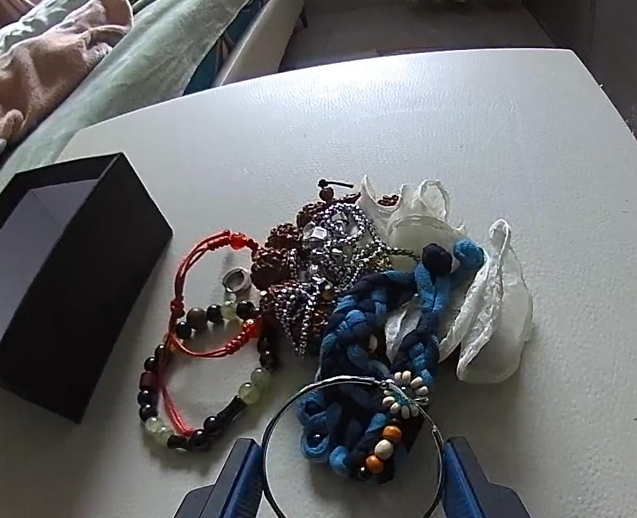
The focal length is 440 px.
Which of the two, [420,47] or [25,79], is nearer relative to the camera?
[25,79]

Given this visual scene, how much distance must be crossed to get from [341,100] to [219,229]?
12.2 centimetres

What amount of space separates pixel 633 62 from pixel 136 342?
100.3 centimetres

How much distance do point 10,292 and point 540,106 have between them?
344 mm

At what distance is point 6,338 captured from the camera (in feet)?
0.451

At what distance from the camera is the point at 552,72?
10.03 inches

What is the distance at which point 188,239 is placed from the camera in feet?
0.752

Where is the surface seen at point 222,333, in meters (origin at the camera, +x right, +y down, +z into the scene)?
(-0.042, 0.031, 0.186)

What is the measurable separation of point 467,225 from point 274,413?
114mm

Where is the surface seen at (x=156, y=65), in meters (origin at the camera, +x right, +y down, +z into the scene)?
(-0.226, -0.279, 0.549)

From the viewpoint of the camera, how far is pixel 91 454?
0.161 m

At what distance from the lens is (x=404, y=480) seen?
0.413ft

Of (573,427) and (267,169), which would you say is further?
(267,169)

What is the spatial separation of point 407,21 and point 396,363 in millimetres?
1599

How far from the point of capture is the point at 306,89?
302 millimetres

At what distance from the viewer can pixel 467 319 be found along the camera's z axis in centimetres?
13.0

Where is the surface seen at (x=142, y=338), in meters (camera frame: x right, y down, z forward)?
(-0.084, 0.035, 0.195)

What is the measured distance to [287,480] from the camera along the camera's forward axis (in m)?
0.136

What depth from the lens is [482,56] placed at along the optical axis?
0.285 m

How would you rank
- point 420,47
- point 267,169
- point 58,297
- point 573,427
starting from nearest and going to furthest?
point 573,427 → point 58,297 → point 267,169 → point 420,47

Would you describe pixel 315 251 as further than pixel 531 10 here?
No

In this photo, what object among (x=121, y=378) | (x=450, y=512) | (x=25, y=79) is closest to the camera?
(x=450, y=512)

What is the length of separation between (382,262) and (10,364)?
0.150 metres
